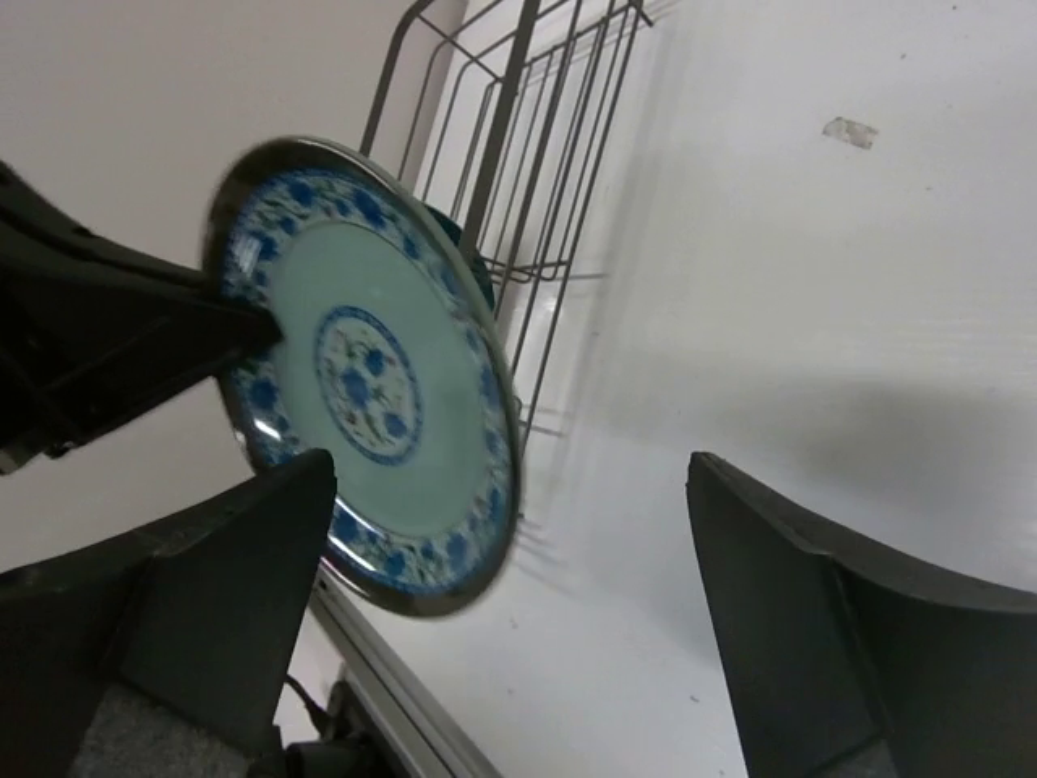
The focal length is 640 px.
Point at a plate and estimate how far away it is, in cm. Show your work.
Position in the image: (386, 371)
Edge pixels: (257, 147), (470, 599)
Size in pixels = √((470 − 257)² + (599 − 147)²) = 500 px
Actual size ≈ 13.9 cm
Distance from the camera = focal length × actual size ÷ size in pixels = 640 × 13.9 ÷ 500 = 17.8 cm
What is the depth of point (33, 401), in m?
0.216
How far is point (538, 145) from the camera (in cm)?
52.5
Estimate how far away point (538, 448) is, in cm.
43.6
